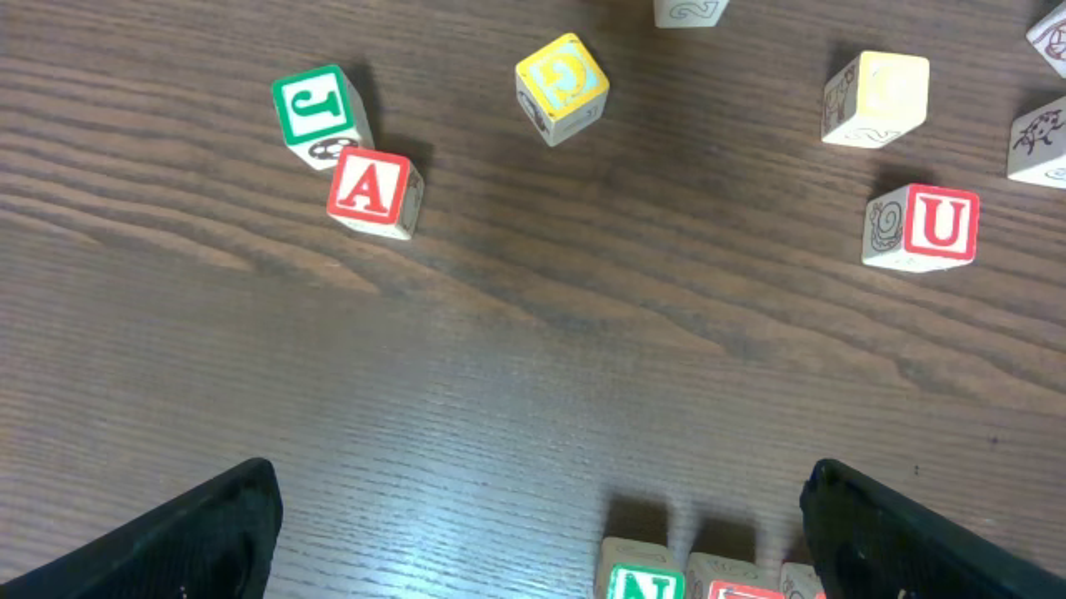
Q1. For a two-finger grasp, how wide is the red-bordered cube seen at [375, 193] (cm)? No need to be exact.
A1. 4 cm.

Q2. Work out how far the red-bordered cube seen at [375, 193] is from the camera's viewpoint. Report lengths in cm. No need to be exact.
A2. 22 cm.

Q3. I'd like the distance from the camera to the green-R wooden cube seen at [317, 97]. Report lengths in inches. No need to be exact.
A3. 9 in.

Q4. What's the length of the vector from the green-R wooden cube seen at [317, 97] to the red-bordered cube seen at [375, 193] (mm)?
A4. 49 mm.

